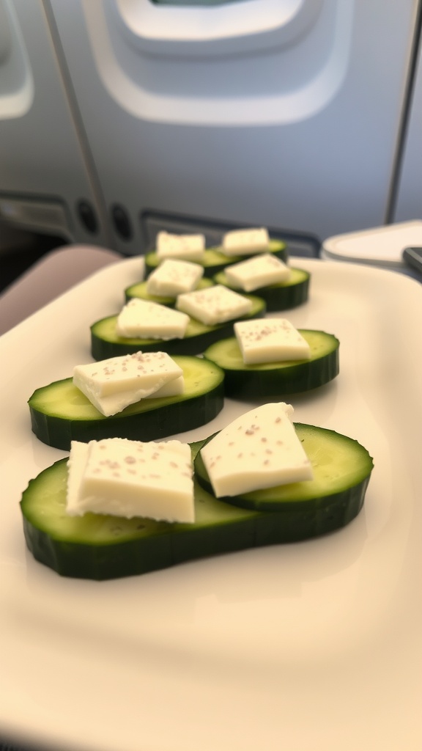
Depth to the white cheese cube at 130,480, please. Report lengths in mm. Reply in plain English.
Along the camera's viewing axis, the white cheese cube at 130,480 is 183 millimetres out.
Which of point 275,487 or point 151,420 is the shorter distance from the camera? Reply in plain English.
In the depth comparison of point 275,487 and point 151,420, the closer one is point 275,487.
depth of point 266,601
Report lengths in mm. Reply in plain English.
Along the camera's viewing axis, point 266,601 is 181 millimetres out.
